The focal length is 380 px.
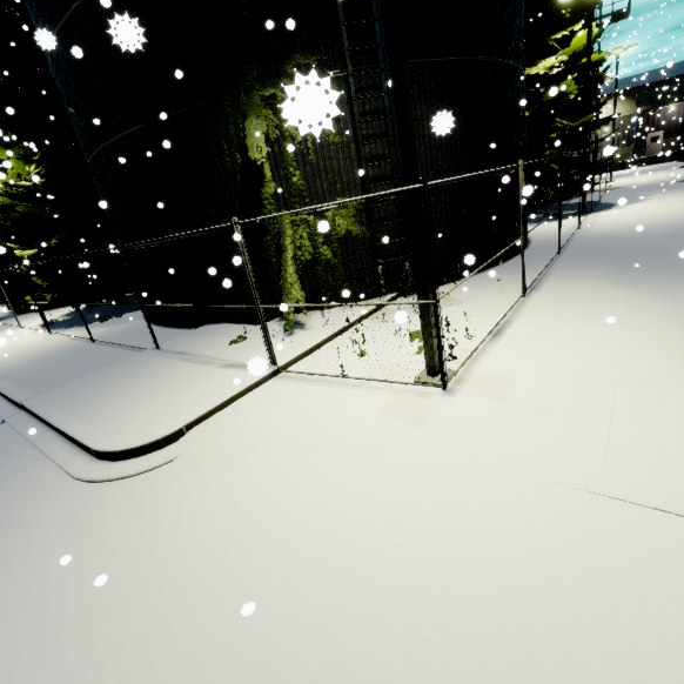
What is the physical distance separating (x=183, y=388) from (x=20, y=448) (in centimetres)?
315

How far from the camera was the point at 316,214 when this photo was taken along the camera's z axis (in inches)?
410

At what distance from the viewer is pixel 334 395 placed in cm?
648

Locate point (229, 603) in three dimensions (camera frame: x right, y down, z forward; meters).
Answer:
(-1.02, 2.38, 3.42)

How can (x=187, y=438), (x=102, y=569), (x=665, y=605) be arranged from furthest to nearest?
(x=187, y=438) > (x=102, y=569) > (x=665, y=605)

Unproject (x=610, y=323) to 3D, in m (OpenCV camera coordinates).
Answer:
(4.52, -0.31, 6.39)

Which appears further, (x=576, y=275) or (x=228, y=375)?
(x=576, y=275)

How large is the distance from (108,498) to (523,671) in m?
5.17

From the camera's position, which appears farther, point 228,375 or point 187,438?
point 228,375

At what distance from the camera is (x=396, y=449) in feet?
16.4

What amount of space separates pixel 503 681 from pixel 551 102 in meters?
26.7

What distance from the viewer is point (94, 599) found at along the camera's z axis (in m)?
3.70

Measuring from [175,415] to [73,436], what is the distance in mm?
1814

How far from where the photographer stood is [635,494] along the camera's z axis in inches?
146

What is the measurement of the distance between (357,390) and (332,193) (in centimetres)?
621

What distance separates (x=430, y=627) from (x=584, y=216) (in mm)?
21701

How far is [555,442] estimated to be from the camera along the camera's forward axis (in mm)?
4585

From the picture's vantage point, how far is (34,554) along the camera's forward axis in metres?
4.43

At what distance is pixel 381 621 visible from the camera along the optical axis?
119 inches

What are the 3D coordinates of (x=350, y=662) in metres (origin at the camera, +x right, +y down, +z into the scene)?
(0.06, 2.38, 2.81)

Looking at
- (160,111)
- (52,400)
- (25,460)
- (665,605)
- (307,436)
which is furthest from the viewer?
(160,111)

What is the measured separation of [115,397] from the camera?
7.86 metres

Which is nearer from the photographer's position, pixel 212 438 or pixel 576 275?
pixel 212 438
